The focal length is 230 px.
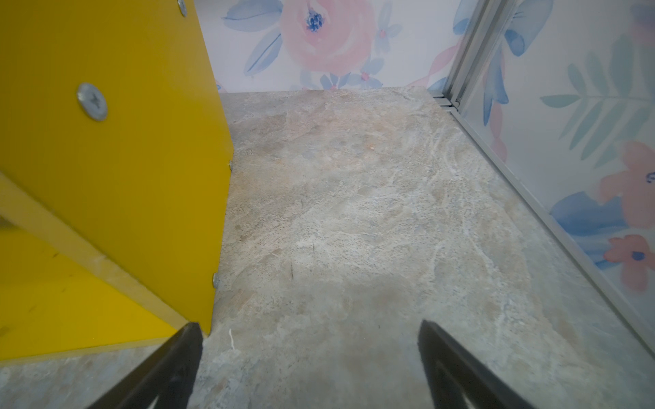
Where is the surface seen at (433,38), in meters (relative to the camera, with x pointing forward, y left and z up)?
(0.369, -0.200, 0.252)

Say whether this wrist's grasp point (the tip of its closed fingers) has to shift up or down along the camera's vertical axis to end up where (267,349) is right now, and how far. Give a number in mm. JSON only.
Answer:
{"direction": "down", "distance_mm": 40}

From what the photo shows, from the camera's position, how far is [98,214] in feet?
0.246

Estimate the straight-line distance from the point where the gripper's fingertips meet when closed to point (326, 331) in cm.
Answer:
7.5

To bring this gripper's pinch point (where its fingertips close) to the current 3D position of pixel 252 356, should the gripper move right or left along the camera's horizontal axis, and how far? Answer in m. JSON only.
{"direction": "left", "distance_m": 0.037}

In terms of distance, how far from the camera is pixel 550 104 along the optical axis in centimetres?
27.9

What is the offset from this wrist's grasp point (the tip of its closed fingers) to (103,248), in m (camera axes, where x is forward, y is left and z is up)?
(-0.018, 0.068, 0.037)

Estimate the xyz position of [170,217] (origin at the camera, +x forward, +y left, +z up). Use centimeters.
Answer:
(12.2, 7.4, -0.7)

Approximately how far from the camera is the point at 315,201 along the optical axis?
0.766 ft

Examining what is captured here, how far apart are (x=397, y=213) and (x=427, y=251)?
0.042 metres

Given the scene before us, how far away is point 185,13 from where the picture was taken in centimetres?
16.5

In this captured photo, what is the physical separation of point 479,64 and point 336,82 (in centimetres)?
22.9

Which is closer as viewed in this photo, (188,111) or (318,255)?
(188,111)

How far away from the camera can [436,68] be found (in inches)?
15.82

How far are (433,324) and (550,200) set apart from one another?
32.1 centimetres

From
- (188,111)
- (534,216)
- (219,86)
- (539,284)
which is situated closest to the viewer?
(188,111)

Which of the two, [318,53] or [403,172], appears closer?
[403,172]

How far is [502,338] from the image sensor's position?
0.517ft

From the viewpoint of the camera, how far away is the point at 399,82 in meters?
0.416

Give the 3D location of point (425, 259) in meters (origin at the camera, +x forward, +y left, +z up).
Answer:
(0.194, -0.098, -0.044)

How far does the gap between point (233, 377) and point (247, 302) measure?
4.3 centimetres

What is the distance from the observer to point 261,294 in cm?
17.4

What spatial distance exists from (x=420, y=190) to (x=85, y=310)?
0.975ft

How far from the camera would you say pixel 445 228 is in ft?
0.701

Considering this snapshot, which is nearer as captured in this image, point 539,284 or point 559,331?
point 559,331

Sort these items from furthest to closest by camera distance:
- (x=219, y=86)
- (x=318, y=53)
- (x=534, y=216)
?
(x=219, y=86), (x=318, y=53), (x=534, y=216)
